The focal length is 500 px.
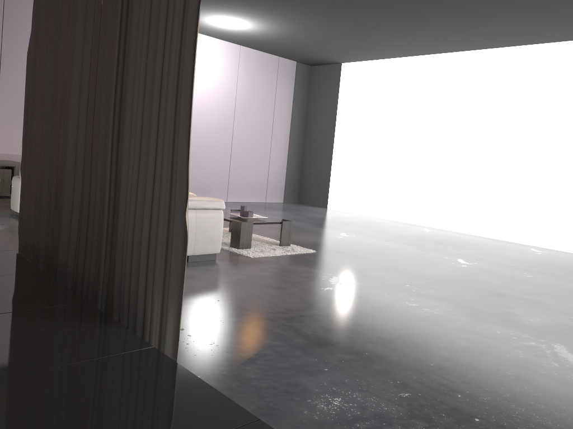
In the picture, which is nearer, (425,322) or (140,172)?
(140,172)

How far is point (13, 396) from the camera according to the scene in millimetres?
1189

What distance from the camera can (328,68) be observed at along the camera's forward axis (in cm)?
1041

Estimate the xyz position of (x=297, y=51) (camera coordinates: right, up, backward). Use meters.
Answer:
(0.22, 2.64, -9.41)

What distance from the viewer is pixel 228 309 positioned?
2979mm

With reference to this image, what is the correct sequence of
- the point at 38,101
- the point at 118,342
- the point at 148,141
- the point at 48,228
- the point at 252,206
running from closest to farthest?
1. the point at 118,342
2. the point at 148,141
3. the point at 48,228
4. the point at 38,101
5. the point at 252,206

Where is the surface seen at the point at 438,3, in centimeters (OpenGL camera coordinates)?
(185, 228, -605)

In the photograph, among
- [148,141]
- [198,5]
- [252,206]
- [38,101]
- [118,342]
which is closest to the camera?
[118,342]

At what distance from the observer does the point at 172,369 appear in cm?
142

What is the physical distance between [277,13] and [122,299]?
19.2ft

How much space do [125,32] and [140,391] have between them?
1.54 m

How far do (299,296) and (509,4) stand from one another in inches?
180

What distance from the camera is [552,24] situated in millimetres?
6423

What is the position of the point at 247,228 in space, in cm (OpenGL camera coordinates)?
(-38, -38, -487)

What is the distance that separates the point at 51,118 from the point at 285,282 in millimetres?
1972

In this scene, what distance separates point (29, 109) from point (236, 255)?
2225 millimetres

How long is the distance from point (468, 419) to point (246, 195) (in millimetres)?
8159

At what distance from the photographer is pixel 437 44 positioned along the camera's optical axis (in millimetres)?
7957

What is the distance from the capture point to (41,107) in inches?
113

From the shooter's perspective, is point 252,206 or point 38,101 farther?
point 252,206

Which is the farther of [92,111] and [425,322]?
[425,322]

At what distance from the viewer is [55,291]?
2.03 meters

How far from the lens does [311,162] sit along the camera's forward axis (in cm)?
1069
